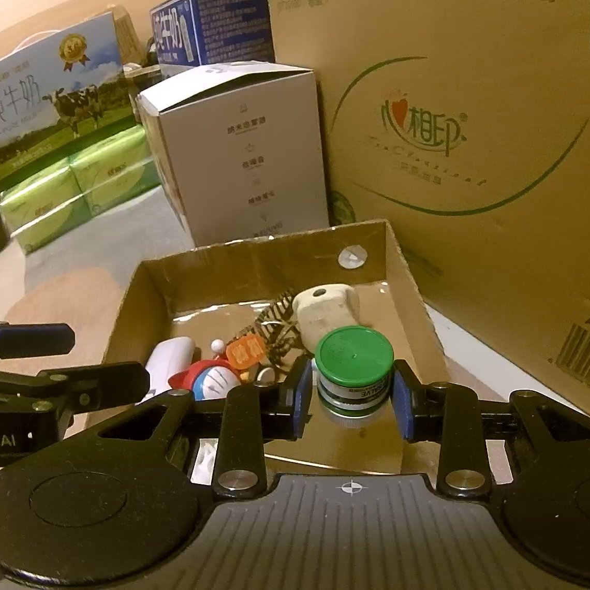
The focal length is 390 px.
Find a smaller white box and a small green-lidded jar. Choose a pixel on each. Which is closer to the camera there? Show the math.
Smaller white box: at (232, 133), depth ≈ 27.5 cm
Small green-lidded jar: at (353, 357), depth ≈ 12.9 cm
Compare the depths: 12.9 < 27.5
Closer to the camera: small green-lidded jar
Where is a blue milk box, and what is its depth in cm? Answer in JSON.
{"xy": [218, 20], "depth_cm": 32.1}
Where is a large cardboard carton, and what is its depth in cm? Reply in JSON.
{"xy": [546, 98], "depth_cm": 15.9}
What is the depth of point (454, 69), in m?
0.192
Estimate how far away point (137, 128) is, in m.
0.512
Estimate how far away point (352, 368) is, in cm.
12.5
